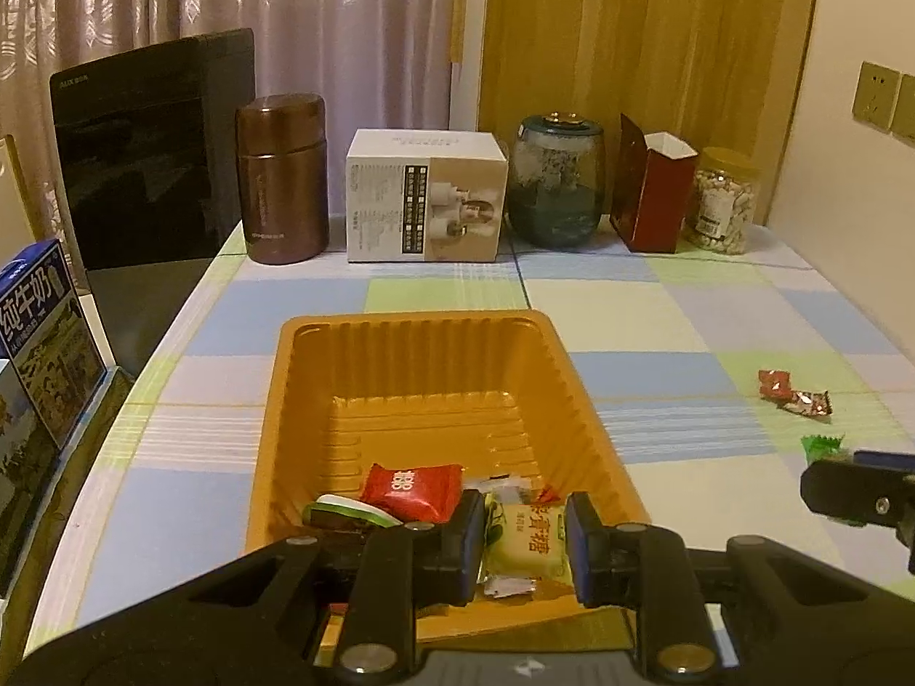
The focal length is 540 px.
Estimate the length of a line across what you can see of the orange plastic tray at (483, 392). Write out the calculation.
True size ≈ 21.4 cm
Edge pixels: (262, 434), (594, 410)
Size in pixels = √((594 − 262)² + (434 − 410)²) = 333 px
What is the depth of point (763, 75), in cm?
70.4
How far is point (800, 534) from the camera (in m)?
0.355
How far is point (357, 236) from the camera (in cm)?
60.3
